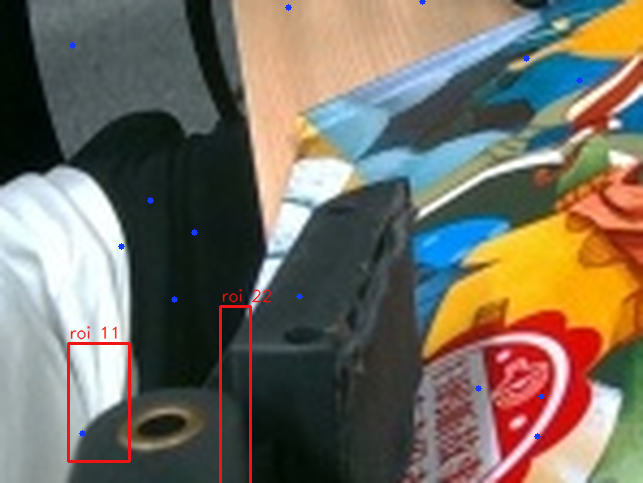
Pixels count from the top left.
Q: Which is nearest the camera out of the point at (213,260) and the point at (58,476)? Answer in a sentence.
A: The point at (58,476) is nearer the lens.
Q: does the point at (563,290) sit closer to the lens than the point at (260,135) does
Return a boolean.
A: True
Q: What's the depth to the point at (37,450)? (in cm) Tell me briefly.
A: 27.2 cm, roughly.
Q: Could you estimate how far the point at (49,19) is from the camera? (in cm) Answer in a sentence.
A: That's 161.6 cm.
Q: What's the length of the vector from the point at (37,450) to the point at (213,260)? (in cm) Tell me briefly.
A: Best guess: 8.7 cm.
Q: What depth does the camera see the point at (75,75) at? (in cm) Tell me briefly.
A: Maybe 150.1 cm.
